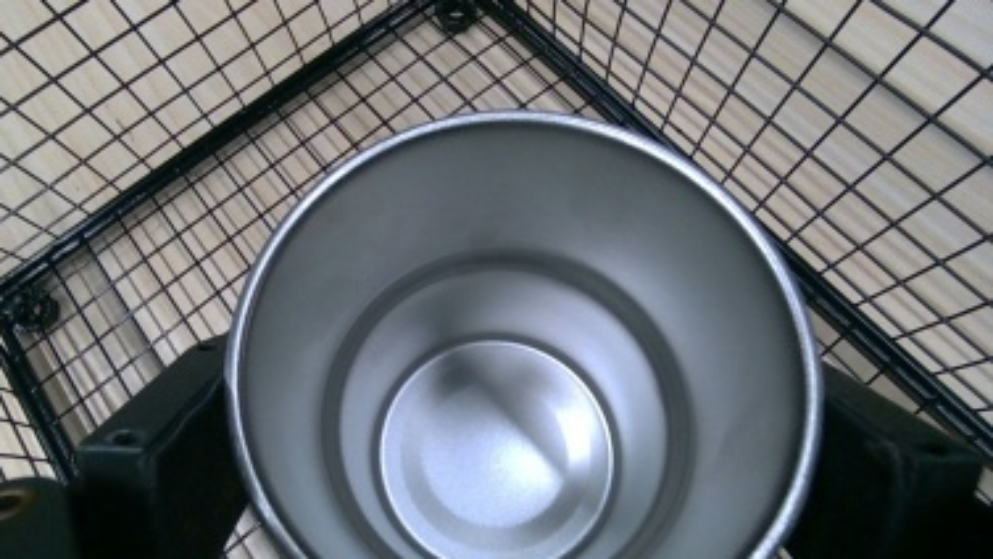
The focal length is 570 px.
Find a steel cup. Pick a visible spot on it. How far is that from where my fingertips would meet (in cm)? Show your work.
Where the fingertips would meet: pixel (479, 349), depth ≈ 11.2 cm
Steel cup: pixel (496, 449), depth ≈ 10.8 cm
Ahead = object depth - fingertip depth = 10.8 - 11.2 = -0.4 cm
Right of the fingertips ≈ 0.3 cm
Down from the fingertips ≈ 1.9 cm
Total distance = √(ahead² + right² + down²) = √((-0.4)² + 0.3² + 1.9²) = 2.0 cm
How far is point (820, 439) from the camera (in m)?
0.066
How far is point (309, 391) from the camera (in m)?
0.087
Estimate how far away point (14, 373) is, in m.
0.180
